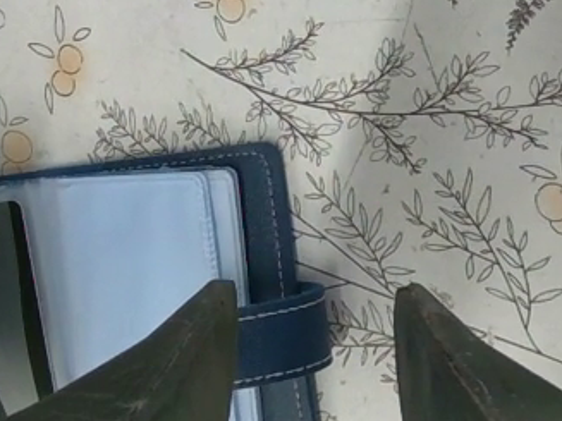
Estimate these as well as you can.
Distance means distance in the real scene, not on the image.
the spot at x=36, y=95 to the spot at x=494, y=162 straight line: 14.5 cm
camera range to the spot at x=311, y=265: 21.1 cm
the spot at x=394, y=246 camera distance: 20.0 cm
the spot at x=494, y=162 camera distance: 18.6 cm
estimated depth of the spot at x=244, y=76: 21.0 cm
